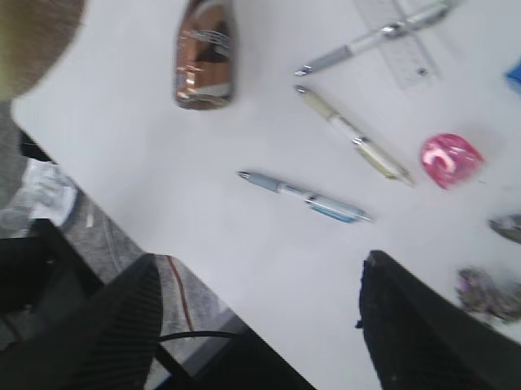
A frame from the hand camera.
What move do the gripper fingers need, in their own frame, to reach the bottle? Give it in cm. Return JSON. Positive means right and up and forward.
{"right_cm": -5, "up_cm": 2, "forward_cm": 31}
